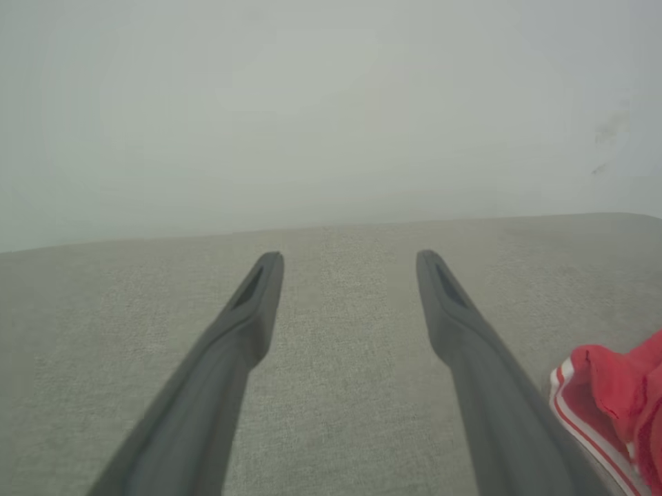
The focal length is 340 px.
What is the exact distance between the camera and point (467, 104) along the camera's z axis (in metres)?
0.589

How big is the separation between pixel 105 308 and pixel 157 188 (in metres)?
0.339

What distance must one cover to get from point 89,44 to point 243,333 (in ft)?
1.937

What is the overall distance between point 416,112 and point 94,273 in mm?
526

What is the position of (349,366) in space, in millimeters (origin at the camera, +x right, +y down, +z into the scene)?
(15, 86, 250)

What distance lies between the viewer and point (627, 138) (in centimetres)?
68.1

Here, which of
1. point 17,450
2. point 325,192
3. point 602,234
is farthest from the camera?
point 325,192

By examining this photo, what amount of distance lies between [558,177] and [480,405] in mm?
824

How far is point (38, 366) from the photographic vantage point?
25.3 centimetres

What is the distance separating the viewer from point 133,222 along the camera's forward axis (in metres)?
0.623

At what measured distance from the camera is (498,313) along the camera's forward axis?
294 mm

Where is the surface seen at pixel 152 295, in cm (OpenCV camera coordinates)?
(-16.2, 4.3, 32.5)

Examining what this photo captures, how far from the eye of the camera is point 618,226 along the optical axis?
464 millimetres

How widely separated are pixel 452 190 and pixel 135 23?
59.3 centimetres

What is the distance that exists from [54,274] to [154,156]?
269 mm

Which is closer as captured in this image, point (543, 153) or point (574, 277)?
point (574, 277)

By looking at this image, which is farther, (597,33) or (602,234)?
(597,33)

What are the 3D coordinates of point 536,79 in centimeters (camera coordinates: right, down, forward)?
(38.7, -31.8, 58.3)

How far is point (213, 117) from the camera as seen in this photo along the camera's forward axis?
0.546m

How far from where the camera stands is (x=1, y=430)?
0.212m

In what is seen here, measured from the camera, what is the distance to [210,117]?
0.546m

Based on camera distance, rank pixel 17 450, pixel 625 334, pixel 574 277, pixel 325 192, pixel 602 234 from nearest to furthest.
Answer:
pixel 17 450 < pixel 625 334 < pixel 574 277 < pixel 602 234 < pixel 325 192
